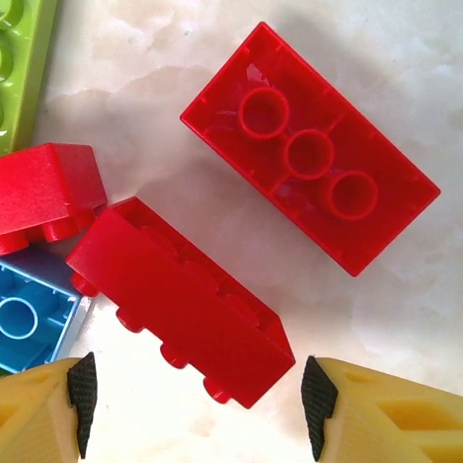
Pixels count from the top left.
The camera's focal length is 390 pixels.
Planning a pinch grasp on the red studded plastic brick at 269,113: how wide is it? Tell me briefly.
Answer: 3.1cm, roughly.
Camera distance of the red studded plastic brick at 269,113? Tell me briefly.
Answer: Depth: 10.2cm.
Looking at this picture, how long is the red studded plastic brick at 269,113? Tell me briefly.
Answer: Around 6.3cm long.
